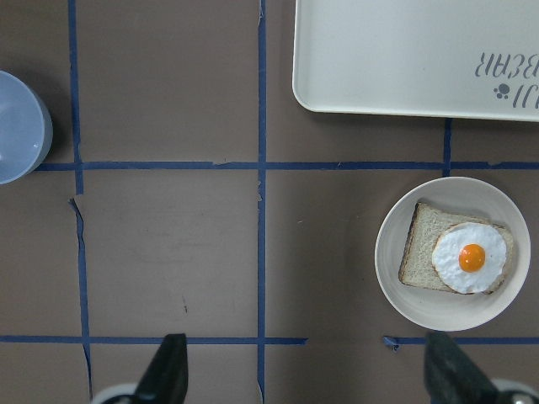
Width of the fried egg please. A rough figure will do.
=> My estimate is 4 inches.
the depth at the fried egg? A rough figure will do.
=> It's roughly 19 inches from the lens.
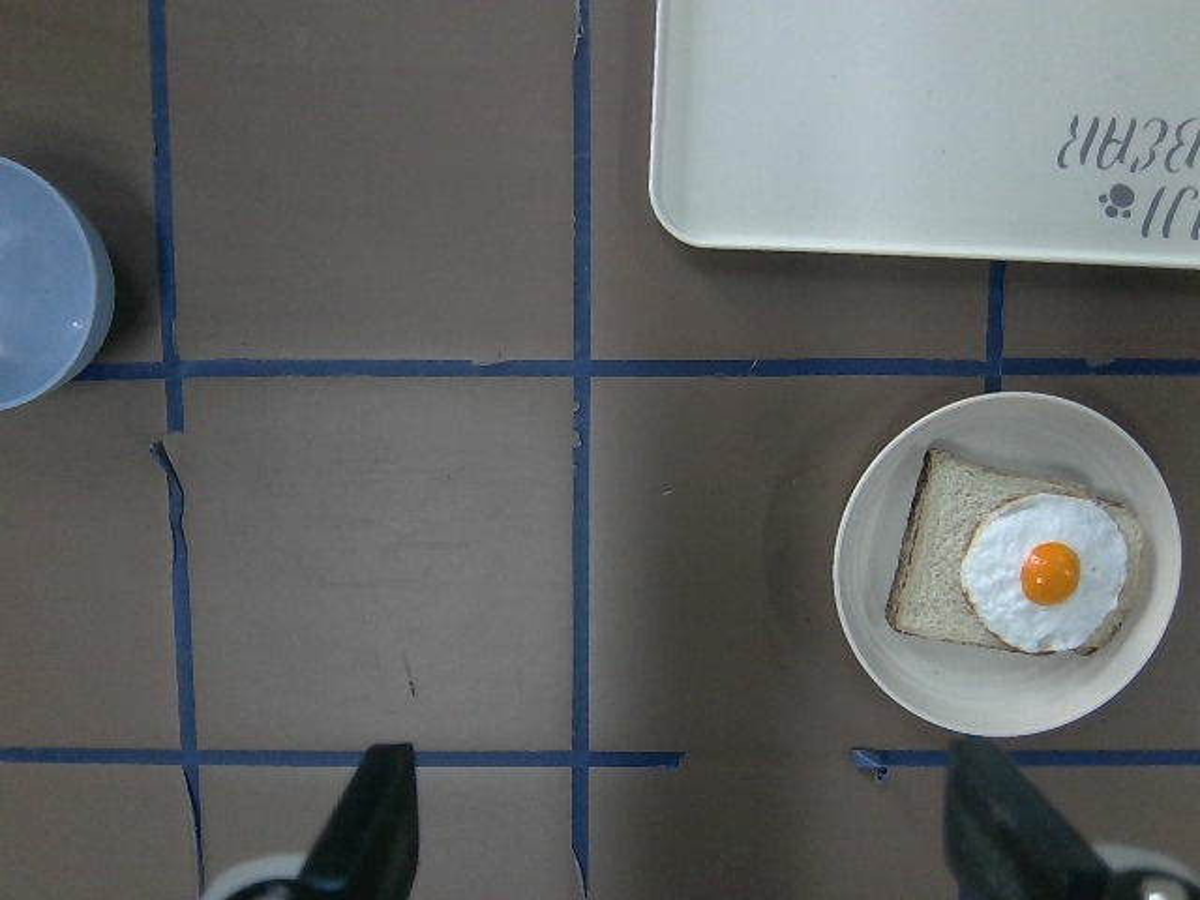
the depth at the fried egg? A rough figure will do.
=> It's roughly 19 inches from the lens.
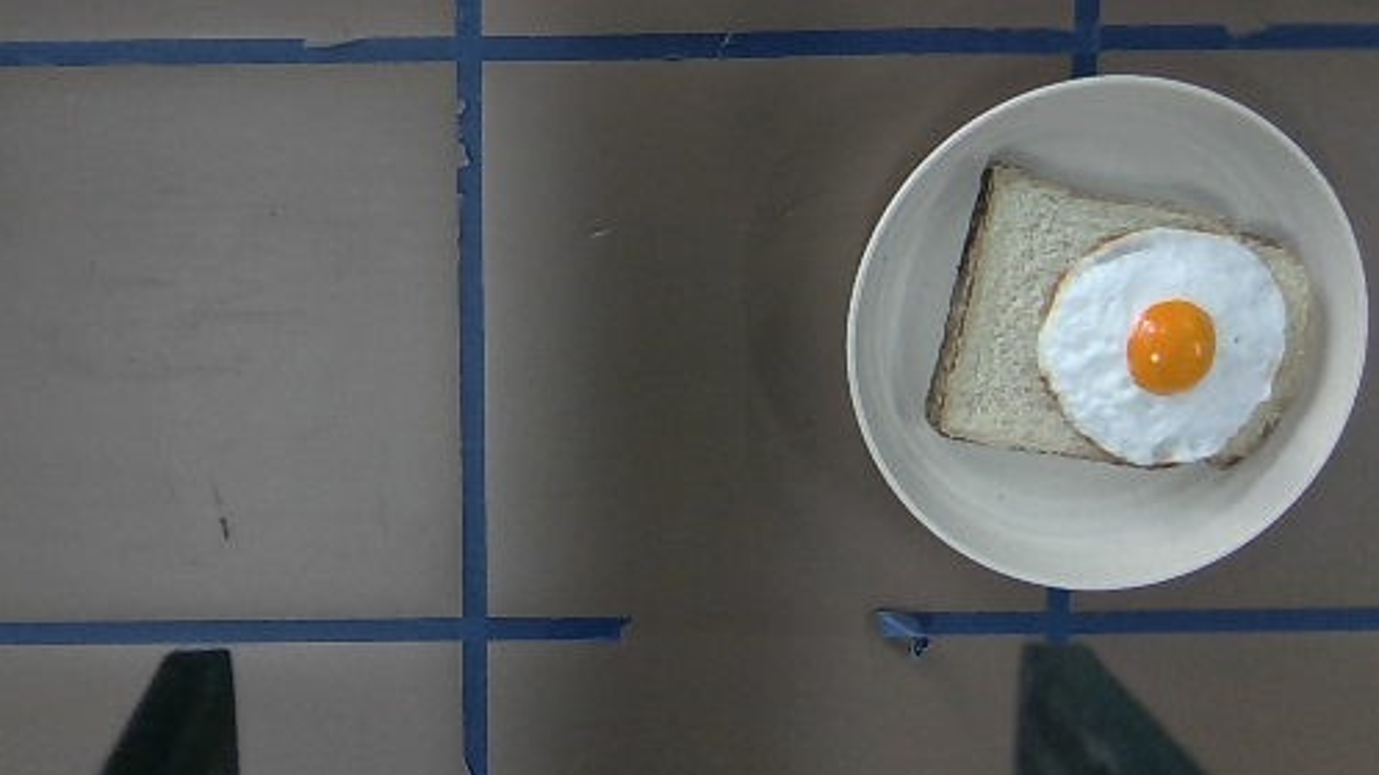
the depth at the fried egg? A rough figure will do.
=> It's roughly 19 inches from the lens.
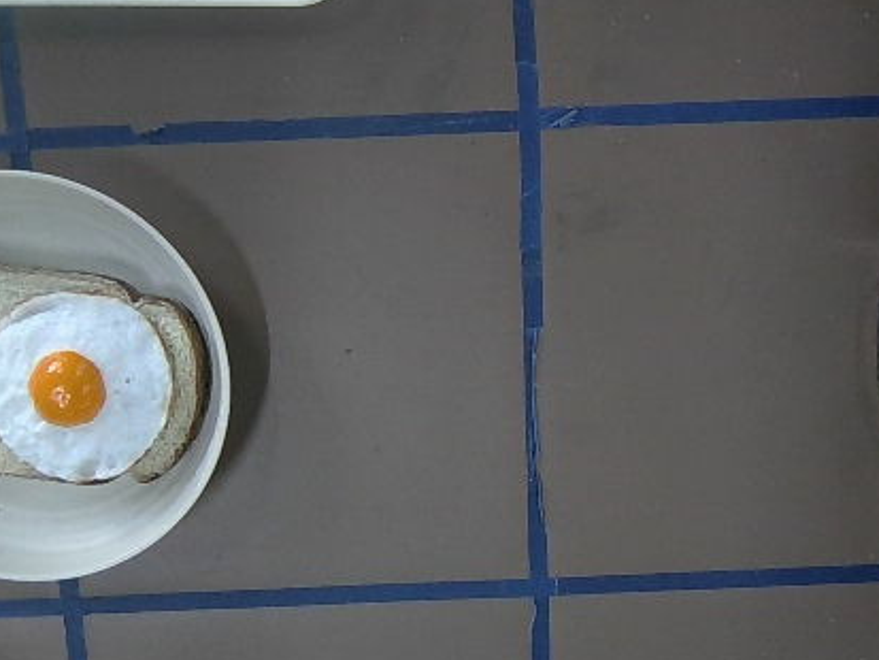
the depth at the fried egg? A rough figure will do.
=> It's roughly 18 inches from the lens.
